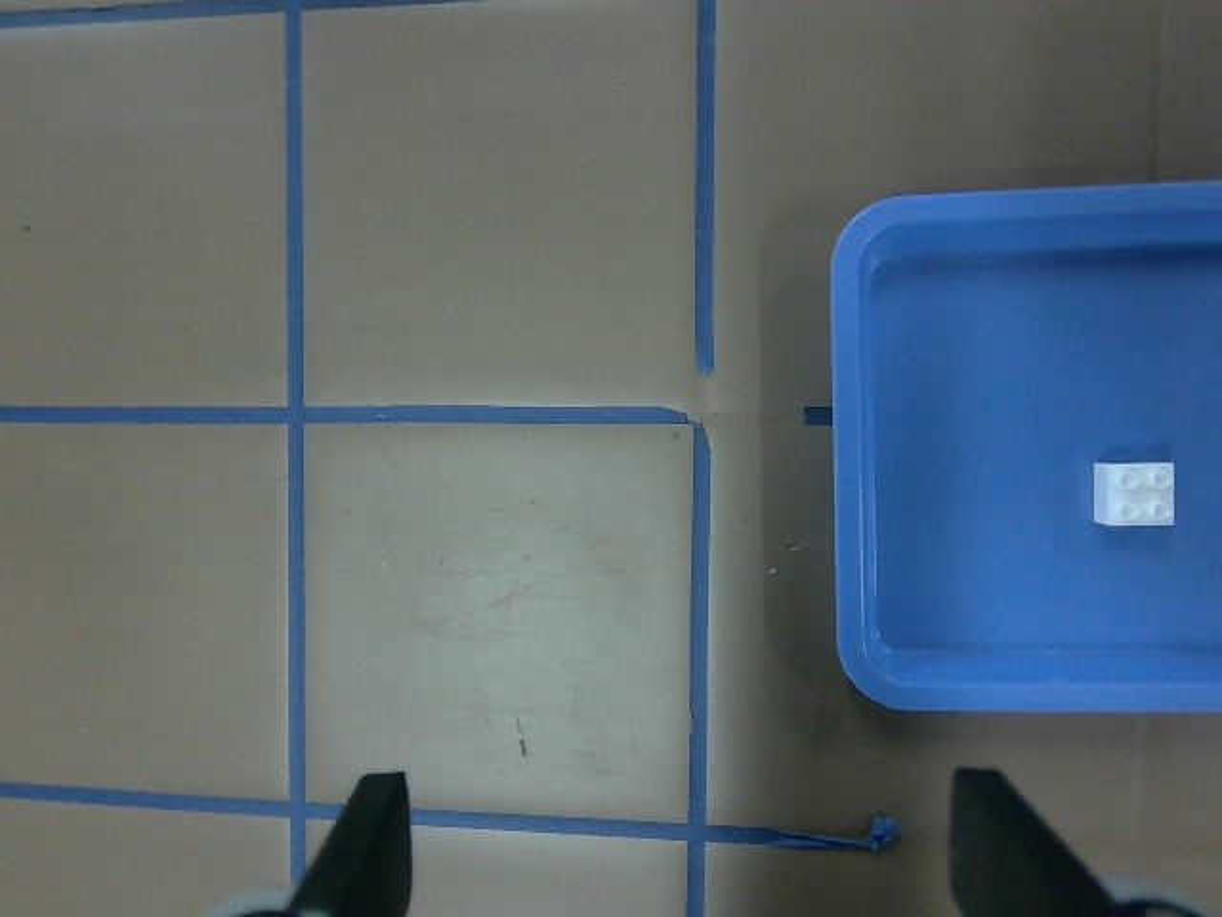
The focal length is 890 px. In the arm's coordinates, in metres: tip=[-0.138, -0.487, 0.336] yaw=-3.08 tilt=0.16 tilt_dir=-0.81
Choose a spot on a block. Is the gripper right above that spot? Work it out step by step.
Block: pixel (1135, 491)
Going straight down, the gripper lands at: (706, 566)
Error right in the image ≈ 0.220 m
Error up in the image ≈ 0.039 m
Image right, in the arm's axes = (cos(yaw), sin(yaw)) = (cos(-3.08), sin(-3.08)) = (-0.998, -0.062)
Image up, in the arm's axes = (-sin(yaw), cos(yaw)) = (0.062, -0.998)
Move = error right · image right + error up · image up = 0.220 · (-0.998, -0.062) + 0.039 · (0.062, -0.998) = (-0.217, -0.053) m
New position = tip + move = (-0.138, -0.487) + (-0.217, -0.053) = (-0.355, -0.540) m
Distance to move = √((-0.217)² + (-0.053)²) = 0.223 m
Lined up (within 0.02 m)? 0.223 ≥ 0.02, so no
